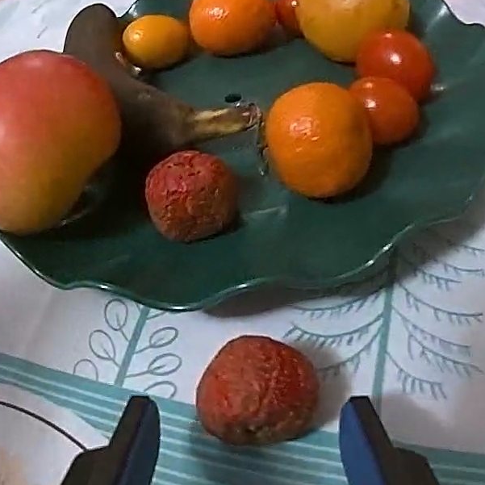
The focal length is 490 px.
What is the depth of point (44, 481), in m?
0.138
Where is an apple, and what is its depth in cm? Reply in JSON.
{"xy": [38, 123], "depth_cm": 14.1}
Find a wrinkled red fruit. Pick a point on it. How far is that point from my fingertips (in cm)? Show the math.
Where the fingertips would meet: at (252, 415), depth ≈ 12.9 cm
Wrinkled red fruit: at (257, 392), depth ≈ 11.7 cm
Ahead = object depth − fingertip depth = 11.7 − 12.9 = -1.2 cm
Right of the fingertips ≈ 0.1 cm
Down from the fingertips ≈ -0.9 cm
Total distance = √(ahead² + right² + down²) = √((-1.2)² + 0.1² + (-0.9)²) = 1.5 cm
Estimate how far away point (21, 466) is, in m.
0.142
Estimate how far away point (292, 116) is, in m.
0.157
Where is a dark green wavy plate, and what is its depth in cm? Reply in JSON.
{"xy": [289, 239], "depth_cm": 16.3}
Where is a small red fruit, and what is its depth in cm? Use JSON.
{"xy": [388, 53], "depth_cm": 18.7}
